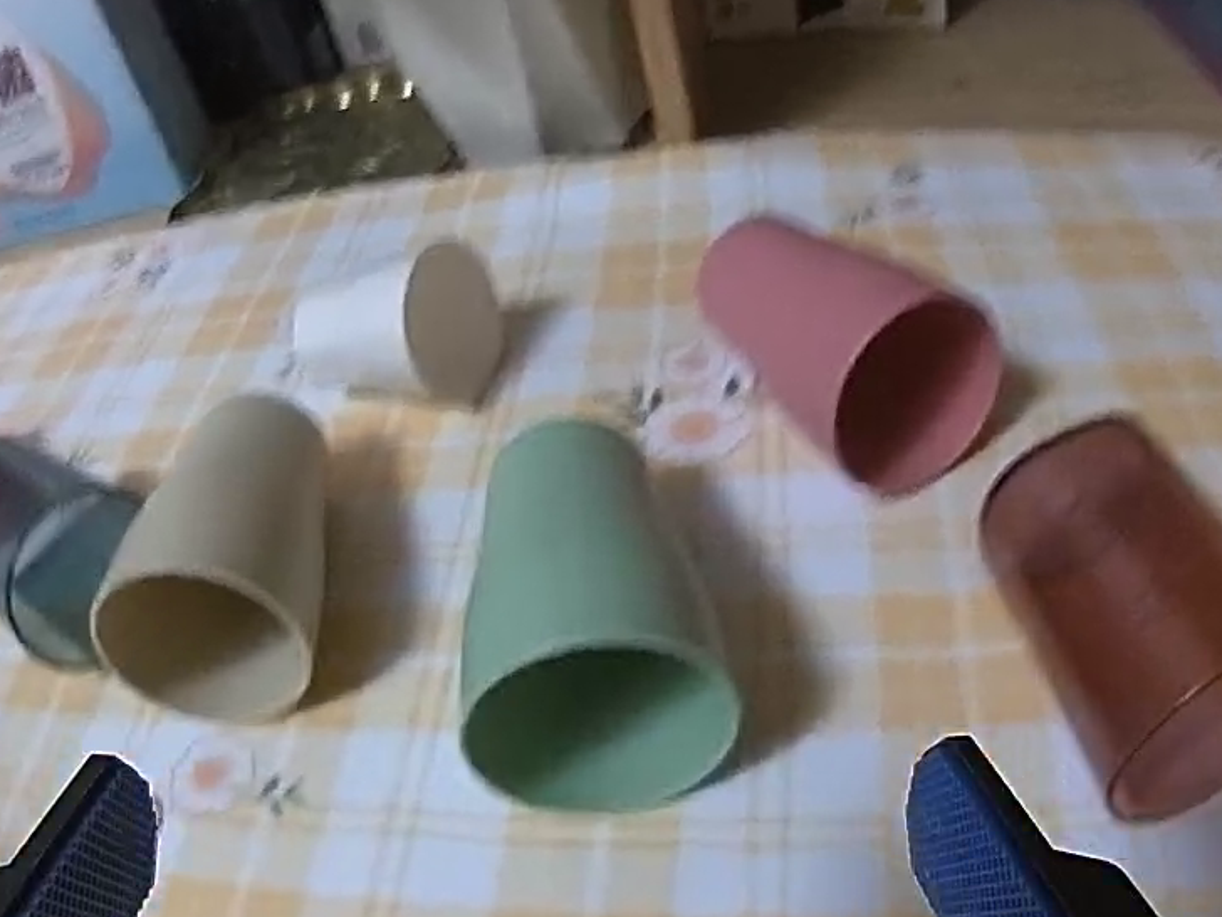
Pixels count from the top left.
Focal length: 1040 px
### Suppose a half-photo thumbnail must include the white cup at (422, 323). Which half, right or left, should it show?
Left

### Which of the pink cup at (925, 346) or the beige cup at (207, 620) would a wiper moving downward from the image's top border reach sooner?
The pink cup

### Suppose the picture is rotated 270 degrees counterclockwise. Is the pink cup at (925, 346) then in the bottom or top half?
Bottom

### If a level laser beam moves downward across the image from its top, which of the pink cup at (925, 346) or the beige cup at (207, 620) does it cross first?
The pink cup

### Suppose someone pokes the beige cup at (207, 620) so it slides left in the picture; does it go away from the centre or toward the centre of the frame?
Away from the centre

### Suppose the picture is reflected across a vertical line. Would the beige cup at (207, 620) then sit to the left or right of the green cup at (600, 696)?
Right

